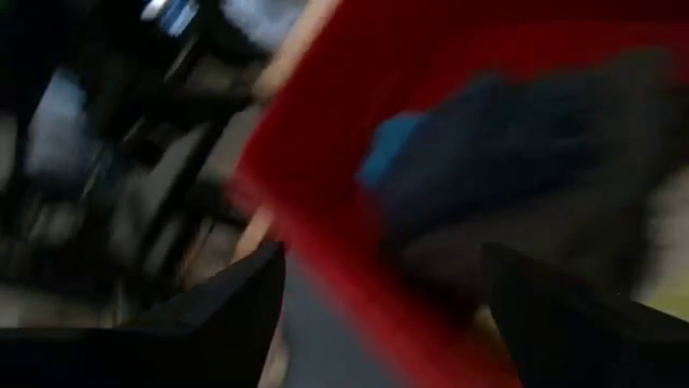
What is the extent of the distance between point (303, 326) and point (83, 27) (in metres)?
0.52

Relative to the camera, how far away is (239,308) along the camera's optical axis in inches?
2.98

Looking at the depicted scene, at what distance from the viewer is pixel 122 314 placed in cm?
55.8

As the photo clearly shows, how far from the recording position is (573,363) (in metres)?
0.07

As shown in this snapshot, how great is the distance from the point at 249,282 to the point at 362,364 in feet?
1.60

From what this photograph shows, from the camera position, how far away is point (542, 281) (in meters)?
0.08

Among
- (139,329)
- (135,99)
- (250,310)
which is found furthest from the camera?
(135,99)

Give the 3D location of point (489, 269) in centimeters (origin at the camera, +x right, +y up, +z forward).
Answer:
(4.1, -2.1, 10.0)

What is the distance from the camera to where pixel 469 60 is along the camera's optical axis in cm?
47.6

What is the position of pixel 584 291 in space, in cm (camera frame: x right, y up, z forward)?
(5.0, -2.0, 7.4)

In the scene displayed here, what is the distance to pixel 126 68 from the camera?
274 mm

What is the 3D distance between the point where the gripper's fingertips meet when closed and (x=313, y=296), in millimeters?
543

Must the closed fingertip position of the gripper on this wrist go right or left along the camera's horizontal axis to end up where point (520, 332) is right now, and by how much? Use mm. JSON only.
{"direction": "right", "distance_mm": 32}

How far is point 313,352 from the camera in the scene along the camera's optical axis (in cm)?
57.6

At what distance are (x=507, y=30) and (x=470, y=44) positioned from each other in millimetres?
49

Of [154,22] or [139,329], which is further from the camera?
[154,22]

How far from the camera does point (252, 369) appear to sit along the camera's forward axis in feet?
0.28

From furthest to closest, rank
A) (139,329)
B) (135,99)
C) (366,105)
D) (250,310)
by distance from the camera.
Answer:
(366,105) → (135,99) → (250,310) → (139,329)

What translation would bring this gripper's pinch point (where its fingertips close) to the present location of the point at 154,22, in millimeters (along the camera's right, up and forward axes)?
(-174, 165, 184)

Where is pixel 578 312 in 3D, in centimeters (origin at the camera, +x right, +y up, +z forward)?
(4.4, -2.2, 6.7)

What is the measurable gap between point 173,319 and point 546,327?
0.247 ft

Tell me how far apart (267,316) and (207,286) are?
2.6 centimetres

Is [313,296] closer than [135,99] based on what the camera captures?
No

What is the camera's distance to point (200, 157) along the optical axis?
3.163 feet

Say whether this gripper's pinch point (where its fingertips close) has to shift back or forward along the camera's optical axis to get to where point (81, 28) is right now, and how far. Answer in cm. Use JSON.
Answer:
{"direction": "forward", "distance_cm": 14.6}

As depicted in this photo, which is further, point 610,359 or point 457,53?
point 457,53

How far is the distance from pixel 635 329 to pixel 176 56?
347 mm
